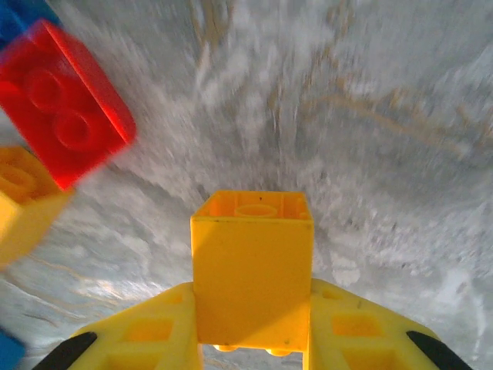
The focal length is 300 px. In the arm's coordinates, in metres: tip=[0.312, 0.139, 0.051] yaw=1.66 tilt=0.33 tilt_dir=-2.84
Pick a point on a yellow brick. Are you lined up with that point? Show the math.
Yellow brick: pixel (253, 266)
Spot straight below the gripper: (250, 299)
Error right in the picture ≈ 0.002 m
Error up in the picture ≈ 0.017 m
Picture right, in the arm's axes = (cos(yaw), sin(yaw)) = (cos(1.66), sin(1.66)) = (-0.089, 0.996)
Picture up, in the arm's axes = (-sin(yaw), cos(yaw)) = (-0.996, -0.089)
Move = error right * picture right + error up * picture up = 0.002 * (-0.089, 0.996) + 0.017 * (-0.996, -0.089) = (-0.017, 0.000) m
Goal = tip + move = (0.312, 0.139) + (-0.017, 0.000) = (0.295, 0.139) m
Length of the move = sqrt((-0.017)^2 + 0.000^2) = 0.017 m
Lined up (within 0.02 m)? 0.017 < 0.02, so yes
